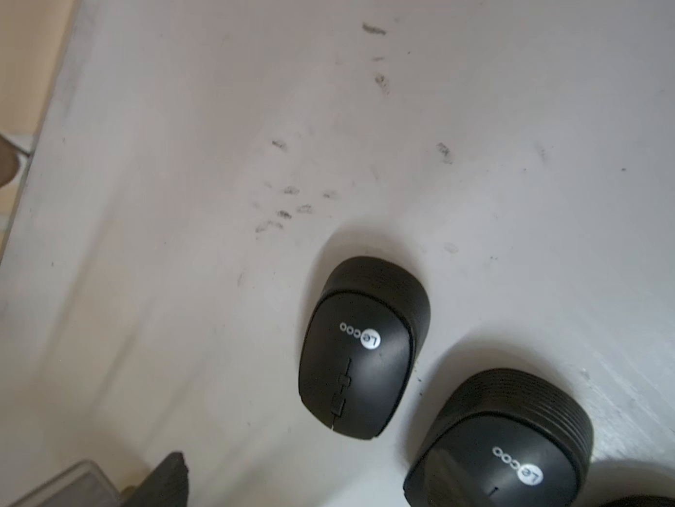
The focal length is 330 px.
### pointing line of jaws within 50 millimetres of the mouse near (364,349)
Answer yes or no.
Yes

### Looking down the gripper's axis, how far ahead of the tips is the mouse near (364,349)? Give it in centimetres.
7.0 centimetres

